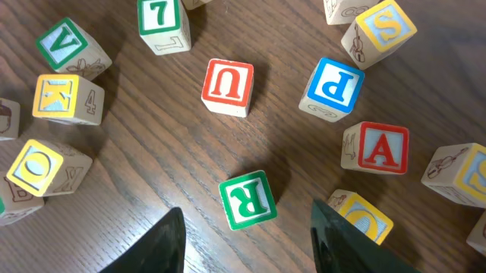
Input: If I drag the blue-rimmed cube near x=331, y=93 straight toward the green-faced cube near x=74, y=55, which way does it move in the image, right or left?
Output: left
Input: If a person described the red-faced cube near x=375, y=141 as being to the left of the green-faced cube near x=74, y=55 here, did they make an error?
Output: yes
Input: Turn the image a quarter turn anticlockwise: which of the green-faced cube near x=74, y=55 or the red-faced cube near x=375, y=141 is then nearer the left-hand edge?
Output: the green-faced cube
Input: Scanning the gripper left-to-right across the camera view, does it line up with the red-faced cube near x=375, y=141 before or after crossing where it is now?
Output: after
